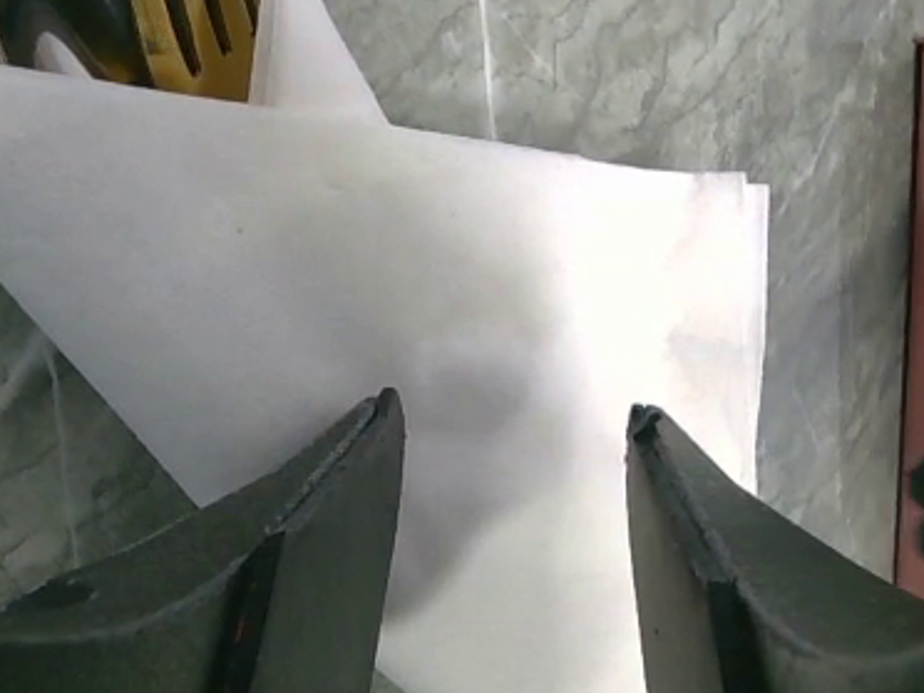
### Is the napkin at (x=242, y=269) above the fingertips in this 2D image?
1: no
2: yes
2

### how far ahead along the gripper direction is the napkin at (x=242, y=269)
0.8 cm

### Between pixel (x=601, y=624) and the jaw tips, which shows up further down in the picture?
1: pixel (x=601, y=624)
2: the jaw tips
1

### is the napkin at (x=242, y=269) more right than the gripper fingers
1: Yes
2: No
2

